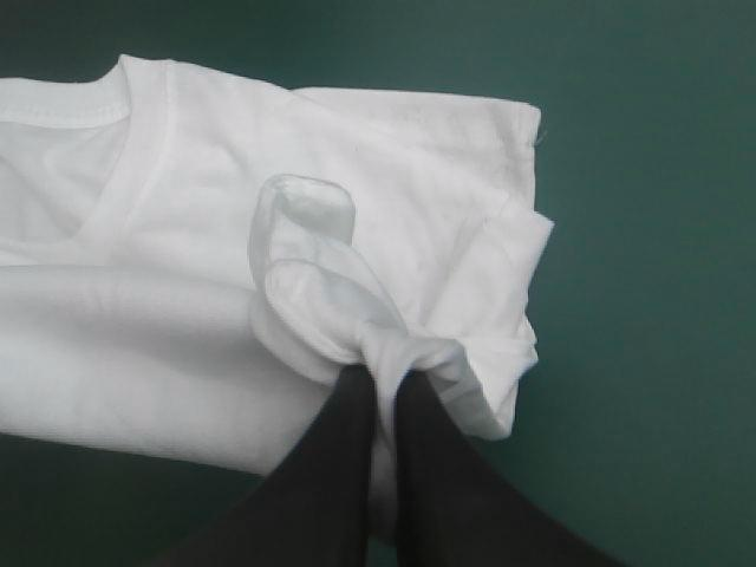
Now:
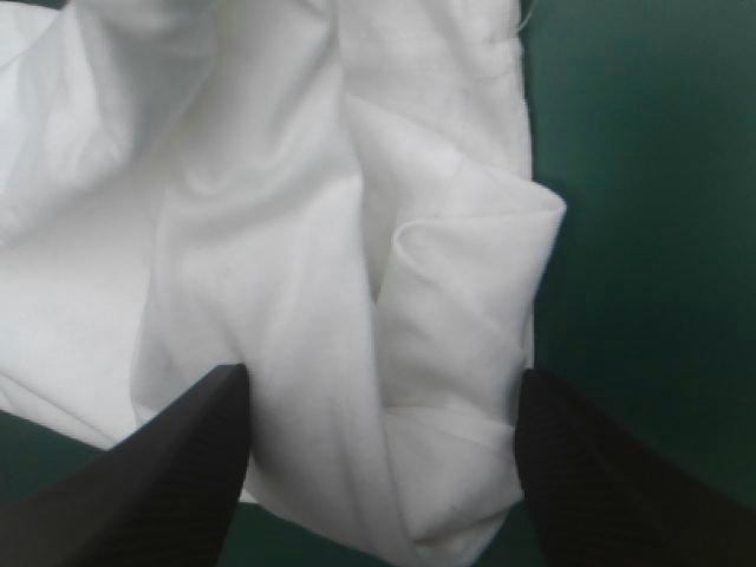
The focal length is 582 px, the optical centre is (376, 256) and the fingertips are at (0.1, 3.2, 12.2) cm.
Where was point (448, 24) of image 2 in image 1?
[507, 134]
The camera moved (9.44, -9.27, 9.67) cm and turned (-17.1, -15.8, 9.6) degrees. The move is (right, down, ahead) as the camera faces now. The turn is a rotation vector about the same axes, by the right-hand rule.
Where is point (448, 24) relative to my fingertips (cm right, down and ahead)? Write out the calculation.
Match in image 1: (507, 134)
Lens distortion: small
With the camera's turn undone = (507, 134) rotated by (17.1, 15.8, -9.6) degrees = (678, -136)
Parallax in x = 678 - 448 = 230 px
Pixels from centre = 678 - 376 = 302 px
Depth = (focal length · move right - pixels from centre · move ahead) / parallax = (582 · 9.44 - 302 · 9.67) / 230 = (5494.08 - 2920.34) / 230 = 2573.74 / 230 = 11.2 cm
Right of the camera = (x - centre x) · depth / focal length = (448 - 376) · 11.2 / 582 = 1.4 cm
Down from the camera = (y - centre y) · depth / focal length = (24 - 256) · 11.2 / 582 = -4.5 cm
Offset = (right, down, depth) - fingertips = (1.4, -4.5, 11.2) - (0.1, 3.2, 12.2) = (1.3, -7.7, -1.0) cm
Between the fingers? no
